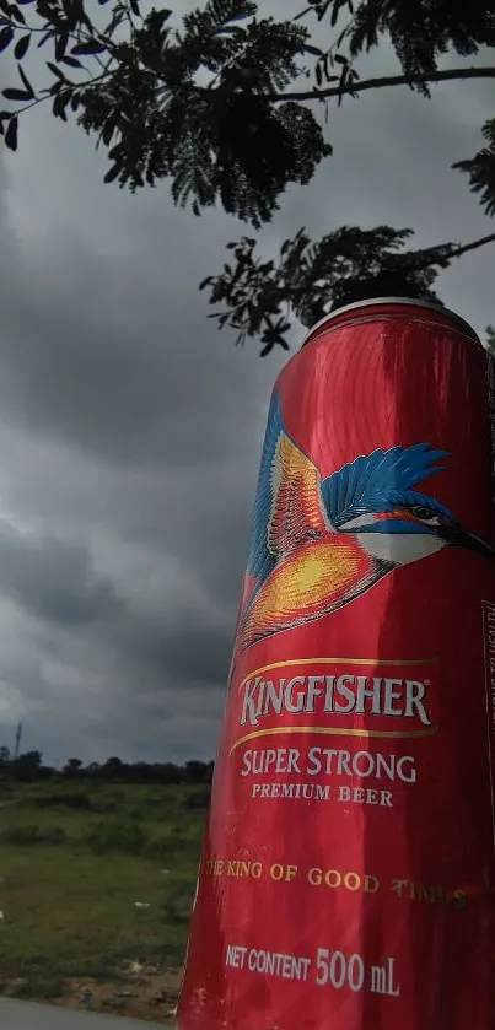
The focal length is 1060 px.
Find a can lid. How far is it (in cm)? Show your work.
Position in the image: (394, 301)
Edges: (312, 325), (472, 327)
Apparent size = √((472 − 312)² + (327 − 325)²) = 160 px
Actual size ≈ 5.2 cm
Distance = focal length × actual size ÷ apparent size = 1060 × 5.2 ÷ 160 = 34.5 cm
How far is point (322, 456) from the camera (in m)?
0.316
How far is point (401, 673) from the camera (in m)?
0.276
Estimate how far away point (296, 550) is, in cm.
30.8
